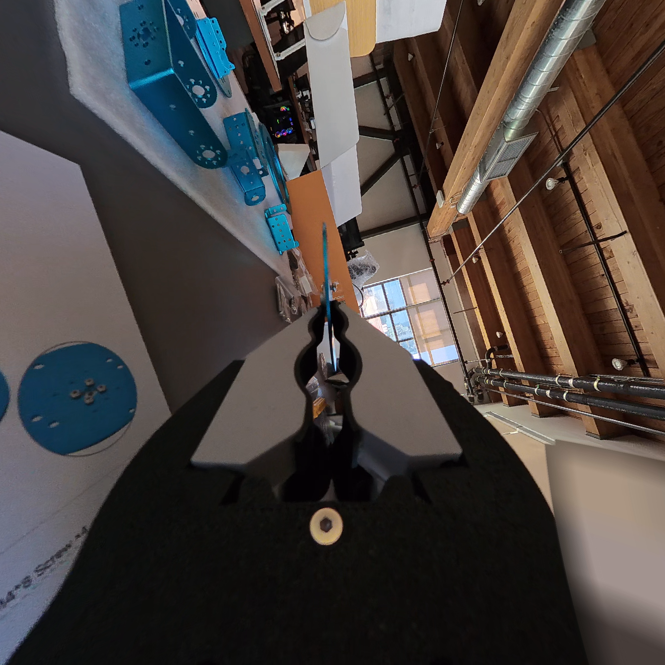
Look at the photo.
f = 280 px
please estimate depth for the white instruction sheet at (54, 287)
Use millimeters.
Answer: I'd say 88 mm.
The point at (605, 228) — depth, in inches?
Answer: 100.7 in or so.
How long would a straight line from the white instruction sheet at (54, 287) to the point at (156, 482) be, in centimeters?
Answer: 7.4 cm or so.
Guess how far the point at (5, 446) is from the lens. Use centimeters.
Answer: Estimated at 6.8 cm.
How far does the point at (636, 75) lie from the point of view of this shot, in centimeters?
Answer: About 173.2 cm from the camera.
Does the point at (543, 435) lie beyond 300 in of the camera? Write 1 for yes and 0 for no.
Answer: 0
